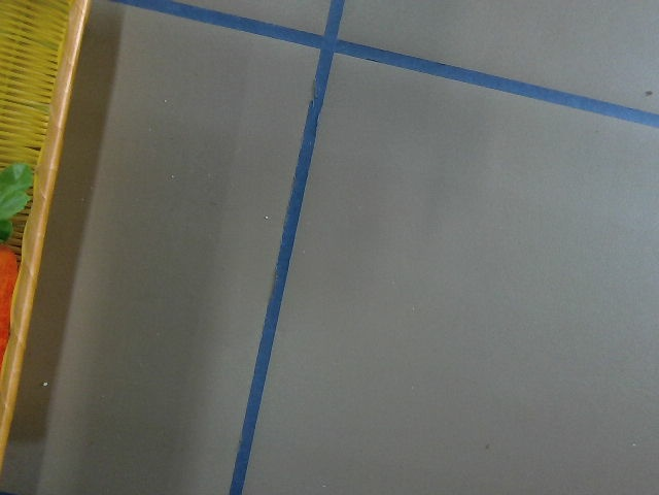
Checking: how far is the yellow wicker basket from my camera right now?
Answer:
approx. 34.5 centimetres
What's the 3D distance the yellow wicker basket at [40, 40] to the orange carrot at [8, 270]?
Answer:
approx. 16.8 centimetres
